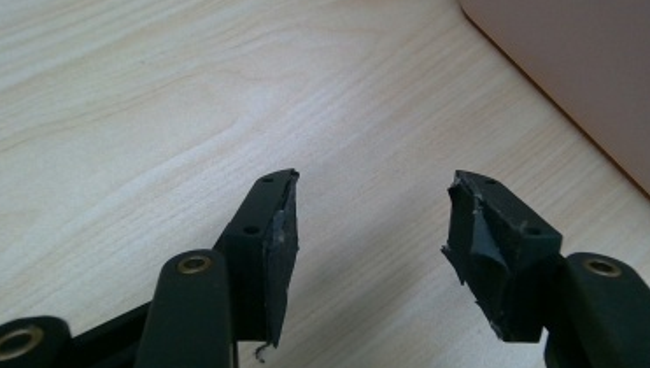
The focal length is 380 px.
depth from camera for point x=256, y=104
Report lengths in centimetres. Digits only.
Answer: 14.7
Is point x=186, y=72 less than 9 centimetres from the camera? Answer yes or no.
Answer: no
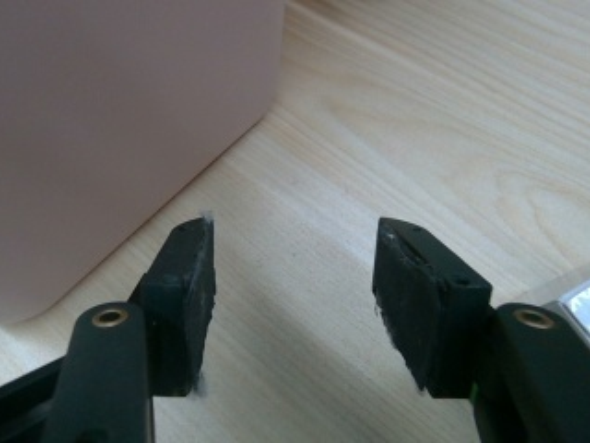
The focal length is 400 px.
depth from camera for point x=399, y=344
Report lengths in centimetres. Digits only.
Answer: 9.0
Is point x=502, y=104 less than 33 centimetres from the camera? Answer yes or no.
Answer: yes
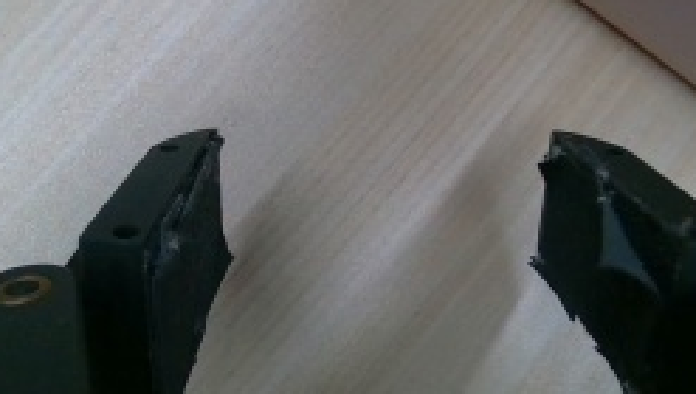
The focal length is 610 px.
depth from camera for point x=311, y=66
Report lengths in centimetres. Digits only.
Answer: 12.6
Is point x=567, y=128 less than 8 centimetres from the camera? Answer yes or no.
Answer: no
